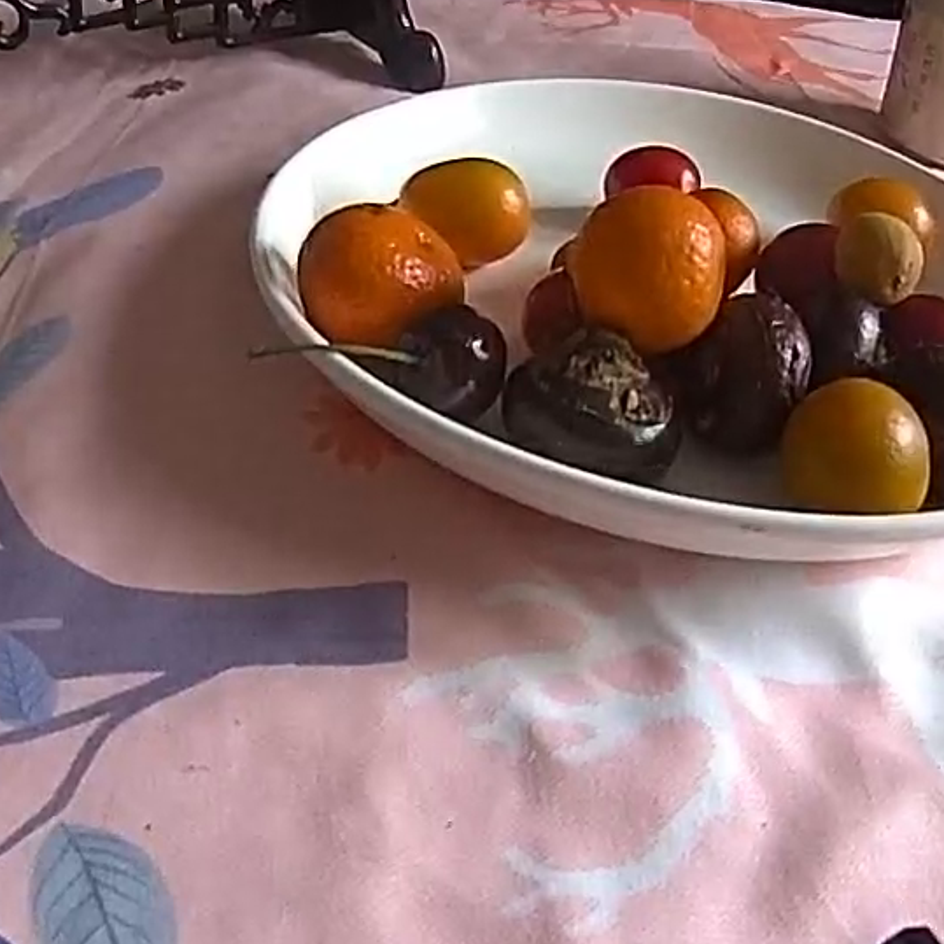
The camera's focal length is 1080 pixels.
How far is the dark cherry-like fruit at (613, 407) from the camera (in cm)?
25.0
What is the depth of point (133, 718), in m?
0.215
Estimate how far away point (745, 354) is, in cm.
24.2
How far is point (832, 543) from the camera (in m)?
0.213
